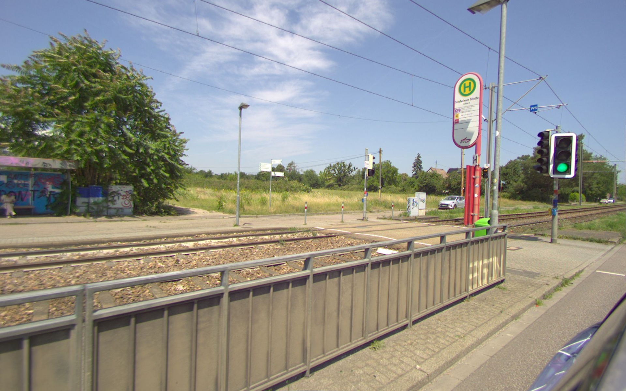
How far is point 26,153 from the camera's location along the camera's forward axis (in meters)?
14.3

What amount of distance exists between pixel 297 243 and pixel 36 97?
12904 mm

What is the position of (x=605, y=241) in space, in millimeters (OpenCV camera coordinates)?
(10139, 1628, 11068)

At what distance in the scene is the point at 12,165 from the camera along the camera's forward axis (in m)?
12.8

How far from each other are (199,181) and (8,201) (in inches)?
2137

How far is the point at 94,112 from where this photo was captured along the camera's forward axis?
14.3 m

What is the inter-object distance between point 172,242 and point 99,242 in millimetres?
1773

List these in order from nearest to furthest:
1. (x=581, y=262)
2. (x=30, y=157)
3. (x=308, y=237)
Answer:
(x=581, y=262)
(x=308, y=237)
(x=30, y=157)

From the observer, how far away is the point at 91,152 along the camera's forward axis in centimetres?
1414

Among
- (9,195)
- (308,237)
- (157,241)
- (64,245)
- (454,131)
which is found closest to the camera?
(454,131)

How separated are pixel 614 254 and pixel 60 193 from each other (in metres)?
20.7

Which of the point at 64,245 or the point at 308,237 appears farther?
the point at 308,237

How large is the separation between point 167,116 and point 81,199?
5.75 meters

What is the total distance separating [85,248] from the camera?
788 centimetres

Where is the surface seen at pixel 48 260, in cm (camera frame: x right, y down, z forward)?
(-511, 130, 634)

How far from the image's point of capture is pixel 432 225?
15.6m

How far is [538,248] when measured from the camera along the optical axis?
928 centimetres

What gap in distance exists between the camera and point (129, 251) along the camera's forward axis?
8231 mm

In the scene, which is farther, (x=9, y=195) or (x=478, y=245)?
(x=9, y=195)

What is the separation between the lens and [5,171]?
13.8 meters

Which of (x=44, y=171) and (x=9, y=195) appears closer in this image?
(x=9, y=195)

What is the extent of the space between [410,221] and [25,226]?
658 inches

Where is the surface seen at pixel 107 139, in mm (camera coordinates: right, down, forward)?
(-9024, -2236, 14536)
